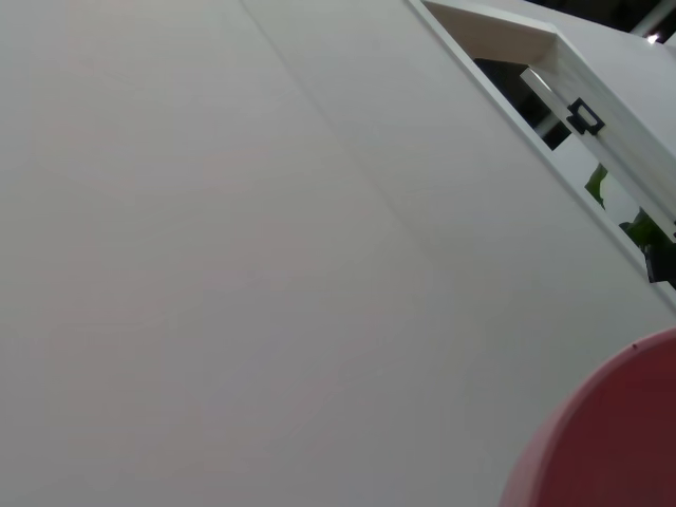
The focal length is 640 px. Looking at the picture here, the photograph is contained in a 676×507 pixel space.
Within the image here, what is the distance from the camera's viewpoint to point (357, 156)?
89.3cm

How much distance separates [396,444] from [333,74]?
59.7 centimetres

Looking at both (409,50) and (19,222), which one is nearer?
(19,222)

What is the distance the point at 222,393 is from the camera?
1.830ft

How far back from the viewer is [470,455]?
0.655 m

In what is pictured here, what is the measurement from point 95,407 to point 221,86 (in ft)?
1.524

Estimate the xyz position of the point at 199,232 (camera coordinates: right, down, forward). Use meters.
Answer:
(-0.133, -0.024, 0.649)

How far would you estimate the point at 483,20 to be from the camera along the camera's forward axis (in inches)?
60.69

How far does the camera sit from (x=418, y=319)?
753mm

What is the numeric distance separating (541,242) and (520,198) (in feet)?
0.306

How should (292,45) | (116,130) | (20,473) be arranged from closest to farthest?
(20,473)
(116,130)
(292,45)

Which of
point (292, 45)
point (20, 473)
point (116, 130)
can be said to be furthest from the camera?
point (292, 45)

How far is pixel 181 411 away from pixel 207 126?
362 millimetres

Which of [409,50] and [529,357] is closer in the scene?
[529,357]

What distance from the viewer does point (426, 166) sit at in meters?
0.984

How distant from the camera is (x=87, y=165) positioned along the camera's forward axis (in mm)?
626

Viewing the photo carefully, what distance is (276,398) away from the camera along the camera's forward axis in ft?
1.914

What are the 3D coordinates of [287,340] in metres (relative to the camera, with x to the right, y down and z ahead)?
(-0.042, 0.083, 0.630)

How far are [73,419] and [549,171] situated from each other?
3.206 ft

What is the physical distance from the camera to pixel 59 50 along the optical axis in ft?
2.294

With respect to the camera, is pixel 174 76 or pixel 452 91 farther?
pixel 452 91

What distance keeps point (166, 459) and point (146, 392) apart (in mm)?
57

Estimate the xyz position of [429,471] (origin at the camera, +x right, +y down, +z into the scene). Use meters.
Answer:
(0.095, 0.208, 0.623)
